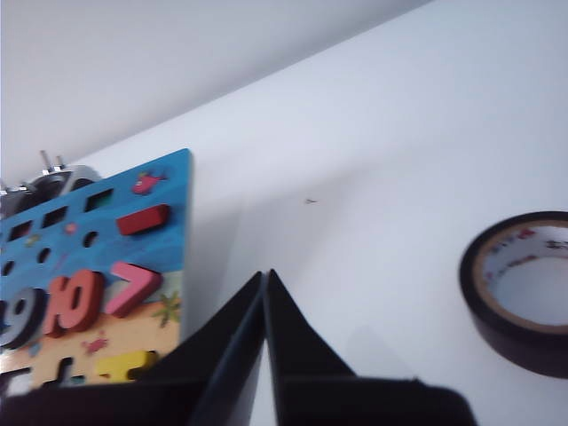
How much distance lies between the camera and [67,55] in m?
0.579

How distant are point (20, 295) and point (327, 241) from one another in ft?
0.715

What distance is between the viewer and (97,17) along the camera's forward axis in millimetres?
541

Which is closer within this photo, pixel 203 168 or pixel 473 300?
pixel 473 300

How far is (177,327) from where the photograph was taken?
0.744ft

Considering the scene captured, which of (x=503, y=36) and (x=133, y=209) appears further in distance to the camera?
(x=503, y=36)

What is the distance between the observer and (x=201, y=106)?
1.939ft

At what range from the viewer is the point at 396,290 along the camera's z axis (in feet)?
0.685

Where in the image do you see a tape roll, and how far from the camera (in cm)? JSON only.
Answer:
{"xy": [524, 293], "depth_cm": 17.5}

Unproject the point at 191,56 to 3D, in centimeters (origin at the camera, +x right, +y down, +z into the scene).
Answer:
(-13.8, -21.8, 57.0)

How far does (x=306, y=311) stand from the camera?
0.225 m

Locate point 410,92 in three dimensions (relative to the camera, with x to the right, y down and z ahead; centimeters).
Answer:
(10.5, -10.3, 35.0)

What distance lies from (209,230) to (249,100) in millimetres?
240

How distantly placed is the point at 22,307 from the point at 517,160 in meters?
0.338

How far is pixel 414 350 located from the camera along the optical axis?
0.182m

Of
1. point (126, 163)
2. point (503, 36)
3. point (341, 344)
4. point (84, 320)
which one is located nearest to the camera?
point (341, 344)

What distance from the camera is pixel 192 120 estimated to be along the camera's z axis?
560 millimetres

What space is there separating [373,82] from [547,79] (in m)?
0.155
